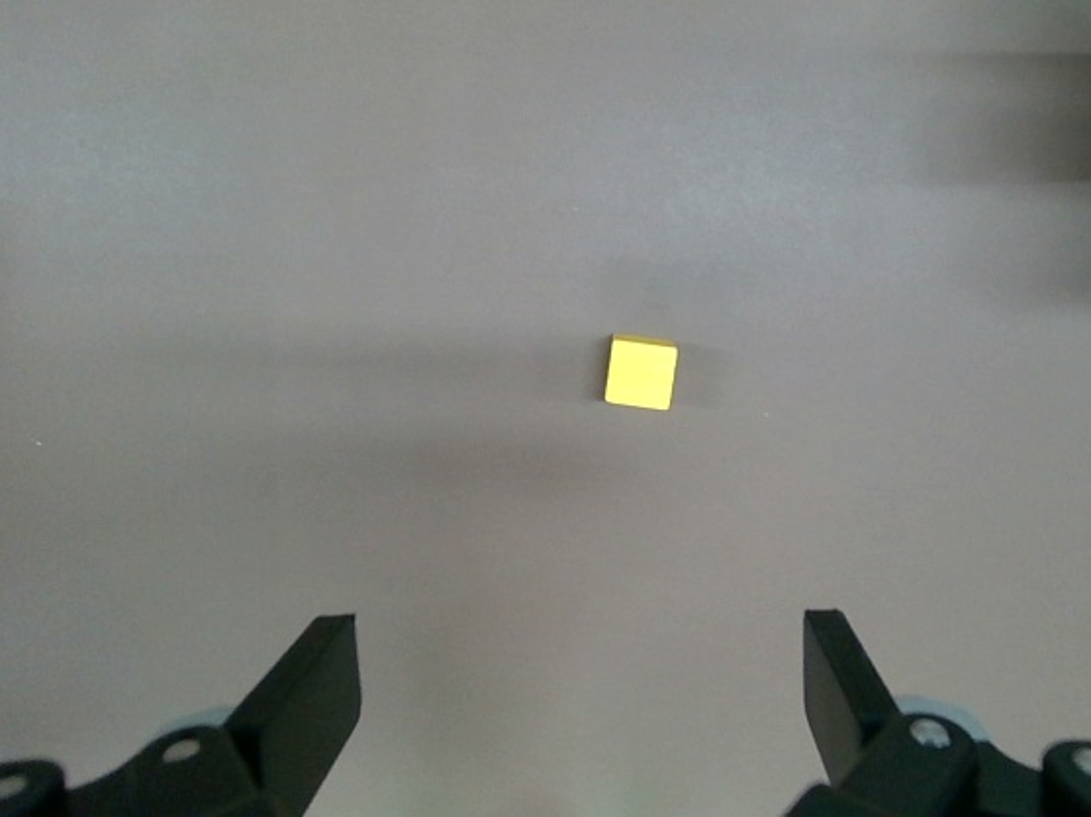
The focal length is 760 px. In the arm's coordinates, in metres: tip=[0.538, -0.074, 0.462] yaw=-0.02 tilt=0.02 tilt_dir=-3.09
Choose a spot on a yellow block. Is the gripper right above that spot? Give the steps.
Yellow block: at (641, 361)
Going straight down, the gripper lands at: (623, 363)
Offset right in the picture: about 0.014 m
Offset up in the picture: about 0.001 m
Picture right, in the arm's axes = (cos(yaw), sin(yaw)) = (cos(-0.02), sin(-0.02)) = (1.000, -0.020)
Picture up, in the arm's axes = (-sin(yaw), cos(yaw)) = (0.020, 1.000)
Move = offset right * picture right + offset up * picture up = 0.014 * (1.000, -0.020) + 0.001 * (0.020, 1.000) = (0.014, 0.001) m
New position = tip + move = (0.538, -0.074) + (0.014, 0.001) = (0.552, -0.073) m
Length of the move = sqrt(0.014^2 + 0.001^2) = 0.014 m
Lined up (within 0.02 m)? 0.014 < 0.02, so yes
